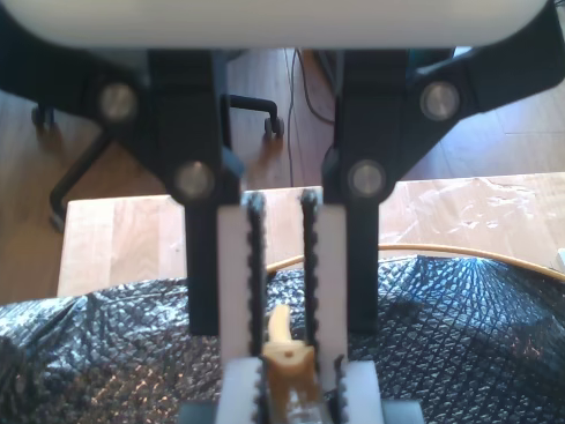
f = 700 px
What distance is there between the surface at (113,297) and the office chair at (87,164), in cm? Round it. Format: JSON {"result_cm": 110}
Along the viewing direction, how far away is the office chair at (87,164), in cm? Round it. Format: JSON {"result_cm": 158}
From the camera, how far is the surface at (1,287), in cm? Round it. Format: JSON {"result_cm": 149}
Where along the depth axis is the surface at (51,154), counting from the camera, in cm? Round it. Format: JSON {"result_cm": 174}
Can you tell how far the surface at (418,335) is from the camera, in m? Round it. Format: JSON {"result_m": 0.52}
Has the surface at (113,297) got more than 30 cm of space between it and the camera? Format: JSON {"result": true}
